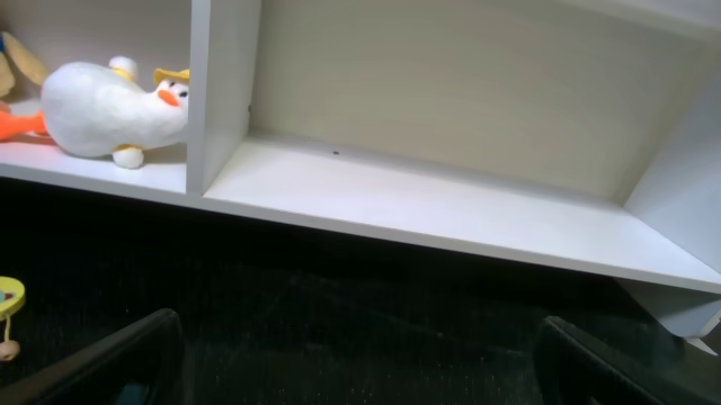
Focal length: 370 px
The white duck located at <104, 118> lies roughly 29 centimeters from the fingertips.
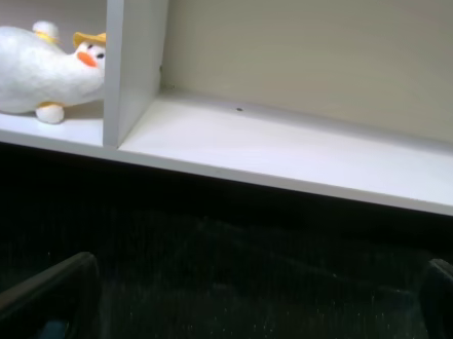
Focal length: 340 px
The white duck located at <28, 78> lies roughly 28 centimeters from the fingertips.
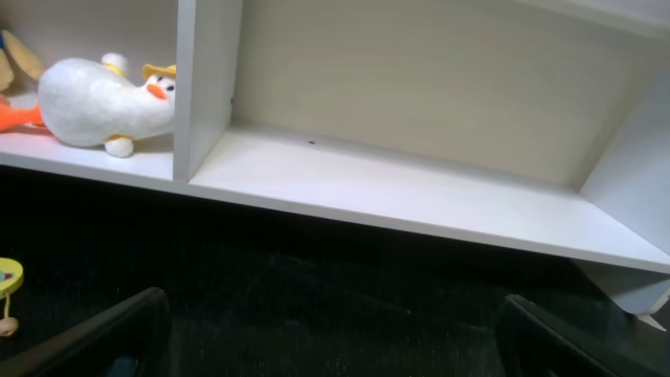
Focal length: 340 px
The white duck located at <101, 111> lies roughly 28 centimeters from the fingertips.
